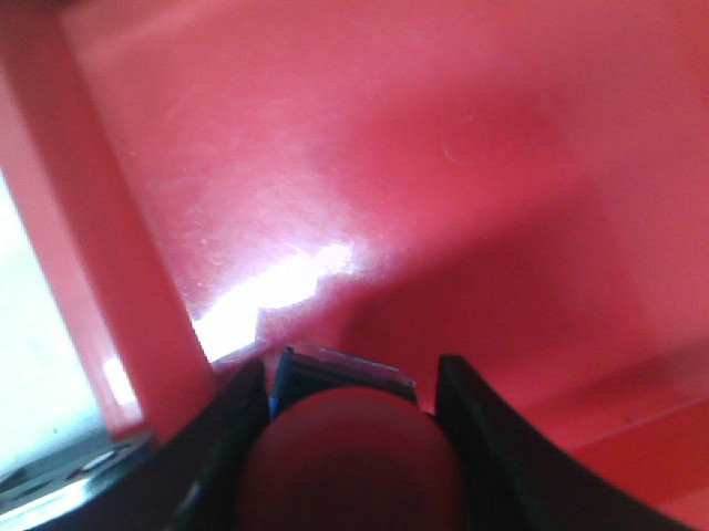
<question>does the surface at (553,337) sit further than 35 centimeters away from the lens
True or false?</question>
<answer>False</answer>
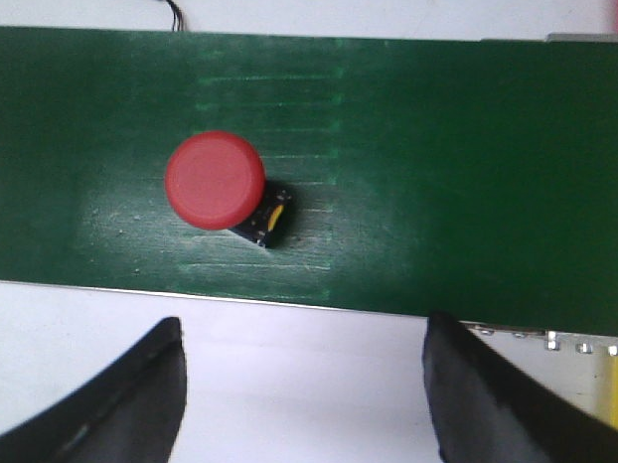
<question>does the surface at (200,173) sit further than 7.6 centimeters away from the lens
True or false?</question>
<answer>True</answer>
